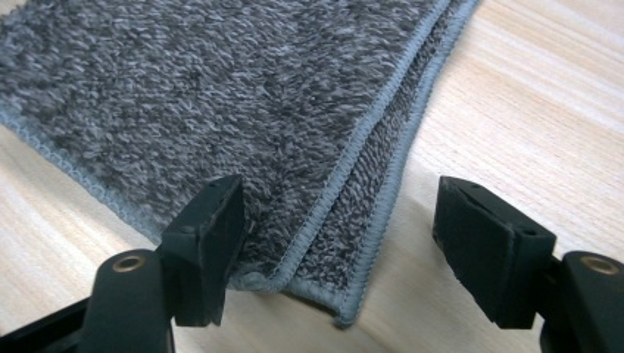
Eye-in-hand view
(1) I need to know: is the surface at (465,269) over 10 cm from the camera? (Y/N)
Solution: N
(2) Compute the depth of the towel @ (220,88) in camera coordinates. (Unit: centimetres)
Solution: That's 11.1 cm.
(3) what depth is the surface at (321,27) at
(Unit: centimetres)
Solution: It's roughly 11.8 cm from the lens.
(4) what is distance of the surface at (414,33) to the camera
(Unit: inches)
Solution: About 4.2 in from the camera.
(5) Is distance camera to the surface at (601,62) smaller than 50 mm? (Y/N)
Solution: N
